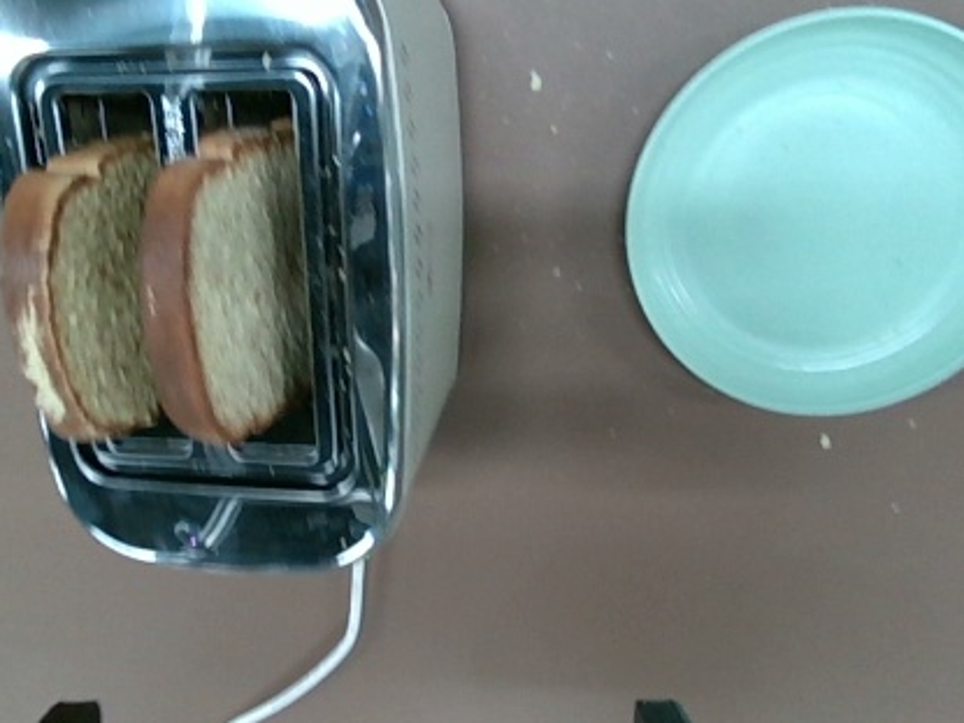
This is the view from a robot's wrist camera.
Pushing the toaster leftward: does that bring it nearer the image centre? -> no
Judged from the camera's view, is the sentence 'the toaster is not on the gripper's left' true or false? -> false
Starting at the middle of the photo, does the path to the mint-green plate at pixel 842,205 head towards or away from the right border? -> towards
